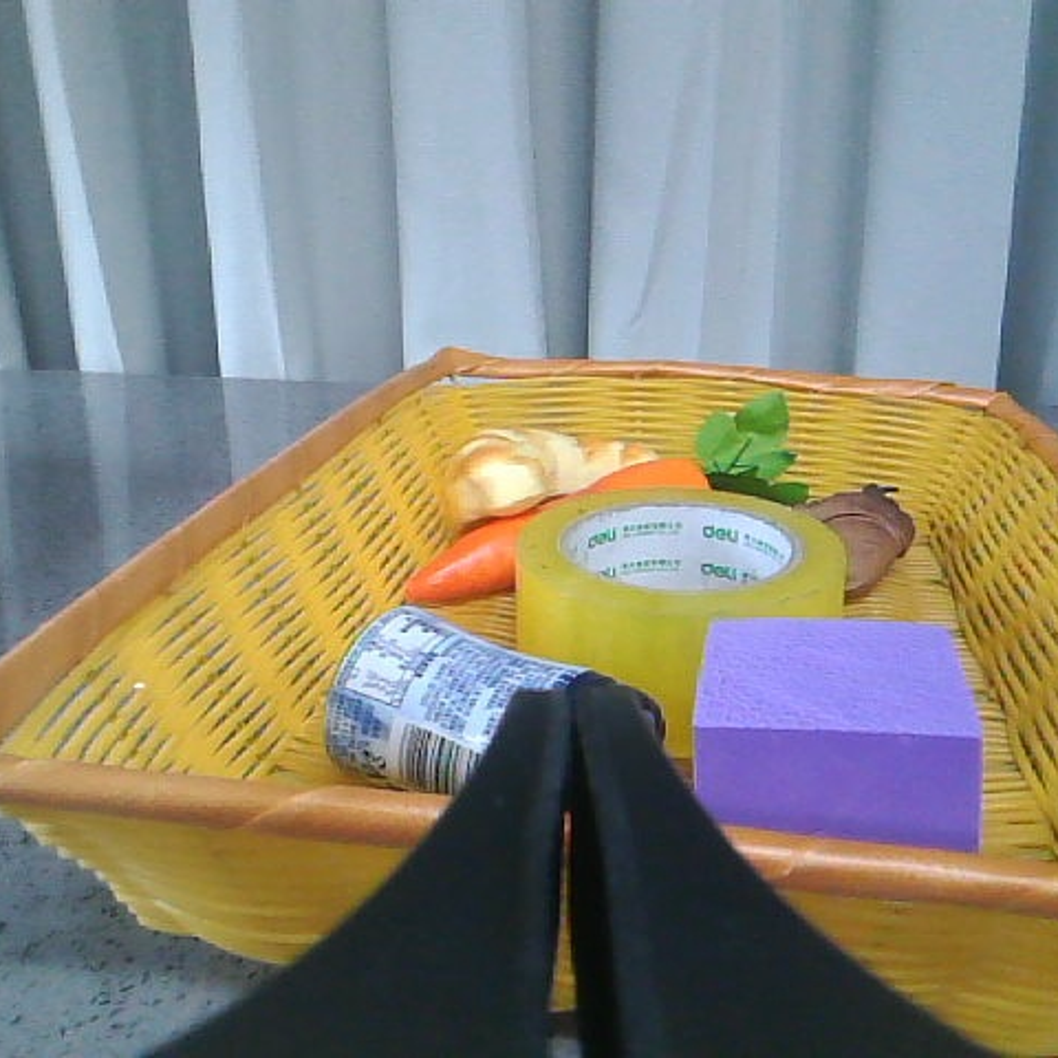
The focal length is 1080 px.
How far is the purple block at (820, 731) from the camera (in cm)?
22.8
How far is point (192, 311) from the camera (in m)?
0.812
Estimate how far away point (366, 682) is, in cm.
29.7
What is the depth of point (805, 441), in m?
0.525
